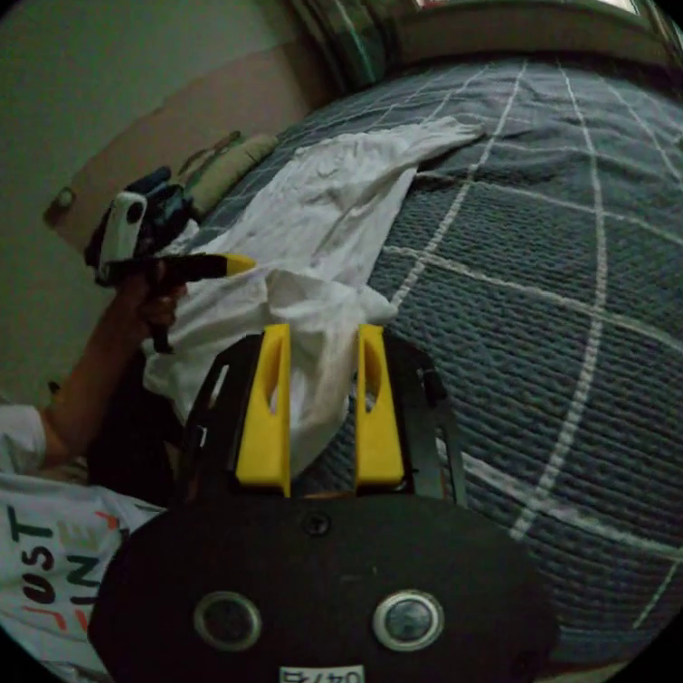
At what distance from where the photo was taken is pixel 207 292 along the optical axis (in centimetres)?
46.2

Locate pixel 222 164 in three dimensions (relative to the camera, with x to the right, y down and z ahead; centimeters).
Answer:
(-54.2, -80.2, 91.6)

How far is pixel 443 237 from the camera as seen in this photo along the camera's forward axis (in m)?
0.31

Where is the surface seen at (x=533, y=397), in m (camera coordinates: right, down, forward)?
(0.167, 0.050, 0.185)

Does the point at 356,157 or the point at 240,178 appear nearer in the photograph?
the point at 356,157

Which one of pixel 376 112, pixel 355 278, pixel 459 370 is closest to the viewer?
pixel 459 370

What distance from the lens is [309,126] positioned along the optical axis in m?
1.06

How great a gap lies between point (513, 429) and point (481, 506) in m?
0.07

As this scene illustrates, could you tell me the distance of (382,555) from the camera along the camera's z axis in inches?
1.63

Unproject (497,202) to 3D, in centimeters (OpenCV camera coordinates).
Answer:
(23.1, -20.1, 30.3)

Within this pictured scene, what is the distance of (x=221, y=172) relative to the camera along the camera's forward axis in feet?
3.00

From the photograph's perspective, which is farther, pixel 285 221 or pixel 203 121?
pixel 203 121

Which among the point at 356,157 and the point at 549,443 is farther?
the point at 356,157

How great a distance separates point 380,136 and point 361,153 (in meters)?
0.10

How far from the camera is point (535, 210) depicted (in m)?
0.27

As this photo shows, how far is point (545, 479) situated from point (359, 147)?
765 mm

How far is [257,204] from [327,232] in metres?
0.37

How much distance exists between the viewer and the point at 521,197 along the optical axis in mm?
286

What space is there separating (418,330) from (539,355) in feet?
0.41

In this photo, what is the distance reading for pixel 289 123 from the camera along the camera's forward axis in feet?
4.49

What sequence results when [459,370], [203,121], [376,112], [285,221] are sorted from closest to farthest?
1. [459,370]
2. [285,221]
3. [376,112]
4. [203,121]

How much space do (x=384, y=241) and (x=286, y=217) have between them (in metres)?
0.28

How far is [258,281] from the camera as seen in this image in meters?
0.41
